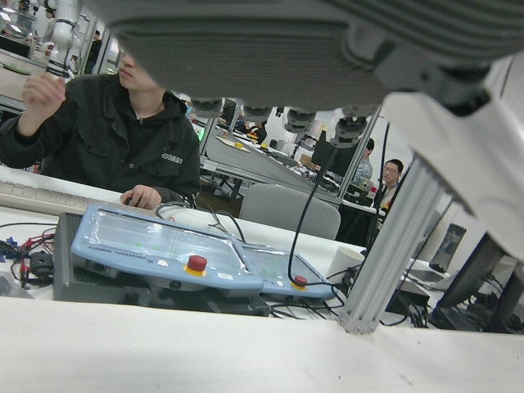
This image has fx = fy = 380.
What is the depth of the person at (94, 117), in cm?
119.2
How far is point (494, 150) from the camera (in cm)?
9.6
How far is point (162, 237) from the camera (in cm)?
65.4
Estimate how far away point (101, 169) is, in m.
1.170
